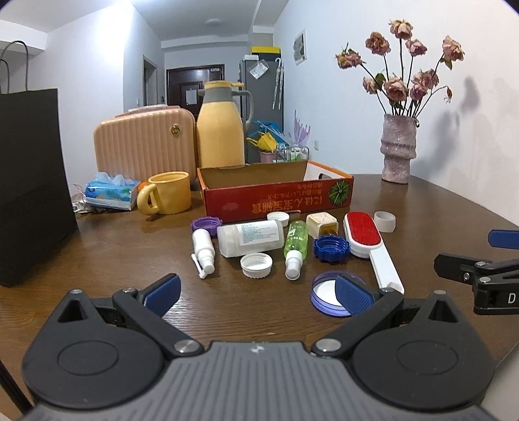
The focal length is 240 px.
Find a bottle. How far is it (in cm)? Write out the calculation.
Pixel: (296, 244)
Edge pixels: (283, 249), (306, 251)
Size in the image = √((306 - 283)² + (251 - 249)²) = 23 px
Physical size ≈ 3.2 cm
Distance = focal length · physical size / size in the image = 240 · 3.2 / 23 = 33.4 cm
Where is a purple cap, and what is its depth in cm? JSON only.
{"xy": [328, 306], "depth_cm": 24.2}
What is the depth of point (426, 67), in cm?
67.8
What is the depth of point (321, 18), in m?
1.49
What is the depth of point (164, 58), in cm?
386.1
